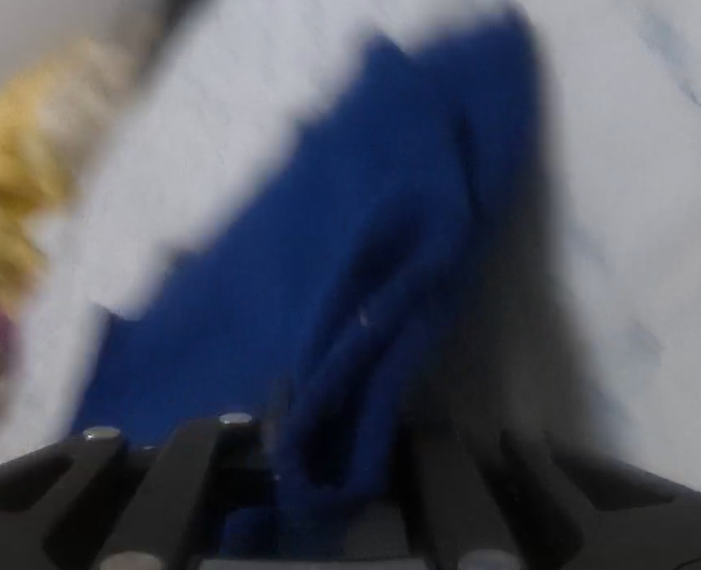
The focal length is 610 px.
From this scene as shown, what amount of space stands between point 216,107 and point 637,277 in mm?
451

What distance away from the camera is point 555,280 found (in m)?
0.185

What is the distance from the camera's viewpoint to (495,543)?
6.3 centimetres

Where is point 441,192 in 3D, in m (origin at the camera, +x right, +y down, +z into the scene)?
(0.024, -0.024, 0.158)

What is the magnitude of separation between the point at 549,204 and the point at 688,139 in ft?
0.177

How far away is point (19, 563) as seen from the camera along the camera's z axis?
2.14 inches

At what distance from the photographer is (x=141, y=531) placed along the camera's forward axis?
0.063 m

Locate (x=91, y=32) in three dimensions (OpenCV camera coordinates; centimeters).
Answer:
(-100.2, -97.7, 206.1)

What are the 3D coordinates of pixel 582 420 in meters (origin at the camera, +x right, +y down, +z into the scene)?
(0.066, 0.039, 0.161)

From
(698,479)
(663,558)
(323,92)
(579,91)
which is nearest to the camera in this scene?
(663,558)

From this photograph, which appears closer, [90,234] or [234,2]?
[234,2]

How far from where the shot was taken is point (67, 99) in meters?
0.906

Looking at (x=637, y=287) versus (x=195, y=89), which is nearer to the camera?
(x=637, y=287)

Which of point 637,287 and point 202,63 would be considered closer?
point 637,287

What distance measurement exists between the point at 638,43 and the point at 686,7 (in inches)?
0.90

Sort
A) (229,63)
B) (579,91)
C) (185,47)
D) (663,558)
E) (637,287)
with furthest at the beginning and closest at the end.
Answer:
1. (185,47)
2. (229,63)
3. (579,91)
4. (637,287)
5. (663,558)

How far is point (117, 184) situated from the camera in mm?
748

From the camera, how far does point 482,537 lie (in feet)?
0.212

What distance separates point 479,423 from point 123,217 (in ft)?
1.874

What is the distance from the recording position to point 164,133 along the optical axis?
65.5 cm

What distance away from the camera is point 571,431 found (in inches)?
6.37

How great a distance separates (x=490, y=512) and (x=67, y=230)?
3.015 ft

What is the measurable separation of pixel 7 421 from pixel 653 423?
90.8 cm
